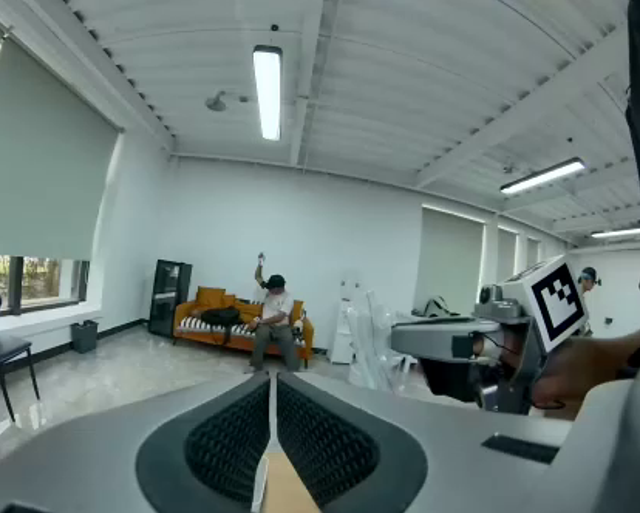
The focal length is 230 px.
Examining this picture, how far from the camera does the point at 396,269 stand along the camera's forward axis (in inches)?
148.95

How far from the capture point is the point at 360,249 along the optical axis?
369.3cm

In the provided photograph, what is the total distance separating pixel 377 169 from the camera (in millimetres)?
3723

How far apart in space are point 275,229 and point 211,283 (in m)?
1.31

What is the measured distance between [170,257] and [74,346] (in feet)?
6.32

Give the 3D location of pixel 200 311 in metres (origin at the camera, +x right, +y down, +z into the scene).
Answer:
(-1.599, 0.754, 2.819)

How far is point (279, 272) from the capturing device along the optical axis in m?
3.44

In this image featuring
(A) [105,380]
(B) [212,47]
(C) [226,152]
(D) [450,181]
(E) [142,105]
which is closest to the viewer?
(A) [105,380]

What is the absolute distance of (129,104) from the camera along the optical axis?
1.82 meters

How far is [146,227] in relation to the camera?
9.351 ft

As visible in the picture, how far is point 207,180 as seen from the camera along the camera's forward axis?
132.16 inches

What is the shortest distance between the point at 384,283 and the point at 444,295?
1.23m

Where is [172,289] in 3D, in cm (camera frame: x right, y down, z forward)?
(-203.4, 46.8, 279.8)

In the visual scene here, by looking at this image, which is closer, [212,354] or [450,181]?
[212,354]

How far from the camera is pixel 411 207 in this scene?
3.94 m

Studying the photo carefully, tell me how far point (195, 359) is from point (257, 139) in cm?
315.2

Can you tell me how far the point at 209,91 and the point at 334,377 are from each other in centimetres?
365.3

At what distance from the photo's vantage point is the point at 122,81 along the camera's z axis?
1597mm

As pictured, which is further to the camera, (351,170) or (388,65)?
(351,170)

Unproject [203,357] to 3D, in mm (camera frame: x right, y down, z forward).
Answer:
(-1372, 1245, 2436)

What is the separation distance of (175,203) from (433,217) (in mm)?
4391

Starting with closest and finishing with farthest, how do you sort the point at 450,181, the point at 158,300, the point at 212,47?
the point at 212,47 → the point at 158,300 → the point at 450,181

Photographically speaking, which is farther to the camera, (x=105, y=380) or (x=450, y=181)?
(x=450, y=181)
